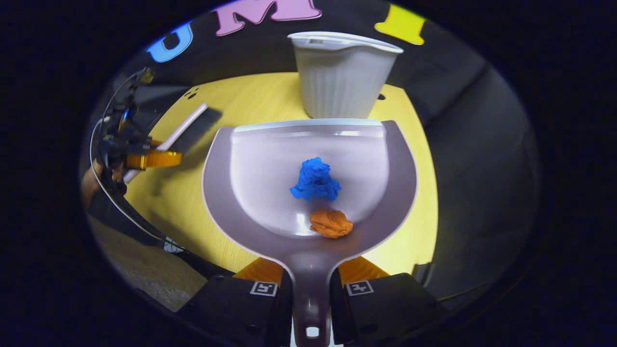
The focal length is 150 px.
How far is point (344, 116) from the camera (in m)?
0.257
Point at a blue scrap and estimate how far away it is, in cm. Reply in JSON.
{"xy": [318, 186], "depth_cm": 15.8}
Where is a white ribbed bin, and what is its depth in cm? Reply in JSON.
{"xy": [348, 73], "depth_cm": 15.6}
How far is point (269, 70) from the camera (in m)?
0.385
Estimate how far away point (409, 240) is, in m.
0.198
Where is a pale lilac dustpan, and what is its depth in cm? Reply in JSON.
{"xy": [258, 153], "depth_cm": 17.6}
